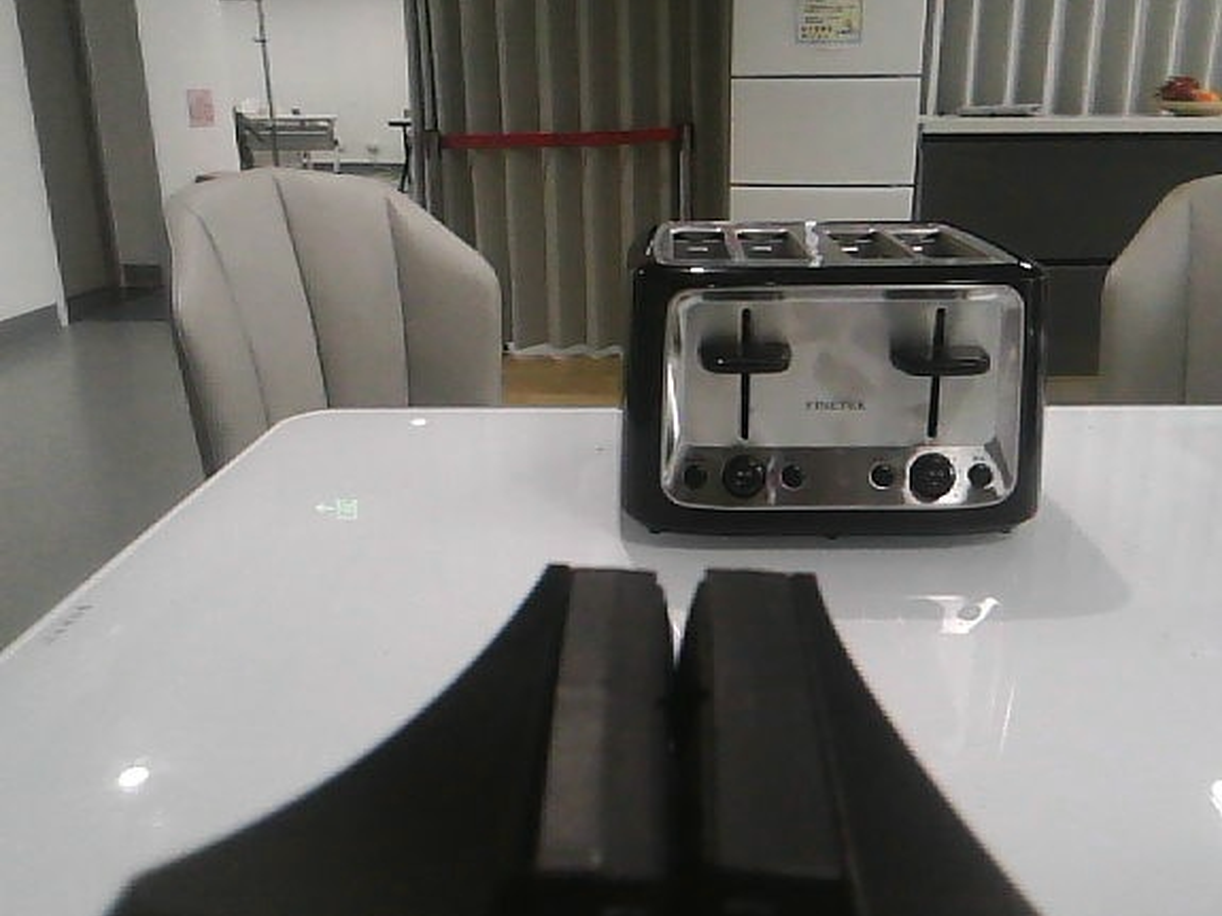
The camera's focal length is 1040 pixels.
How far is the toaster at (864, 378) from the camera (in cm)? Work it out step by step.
Physical span ≈ 25.0 cm
Edges: (625, 378), (1042, 378)
Span in pixels = 1042 − 625 = 417 px
Depth = focal length × physical span ÷ span in pixels = 1040 × 25.0 ÷ 417 = 62.4 cm
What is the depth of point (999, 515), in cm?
64.4
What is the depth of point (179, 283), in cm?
140.6
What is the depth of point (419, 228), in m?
1.637
